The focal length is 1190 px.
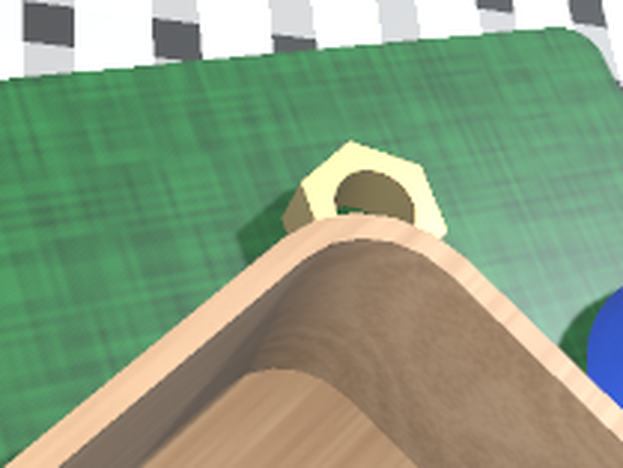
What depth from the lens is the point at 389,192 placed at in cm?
29.0

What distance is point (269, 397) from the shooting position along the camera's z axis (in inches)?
10.35

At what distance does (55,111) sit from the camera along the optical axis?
0.29 m

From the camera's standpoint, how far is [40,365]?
0.25m

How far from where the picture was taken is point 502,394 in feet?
0.75

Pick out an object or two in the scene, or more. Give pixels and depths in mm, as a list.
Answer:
- nut [365,192]: 293 mm
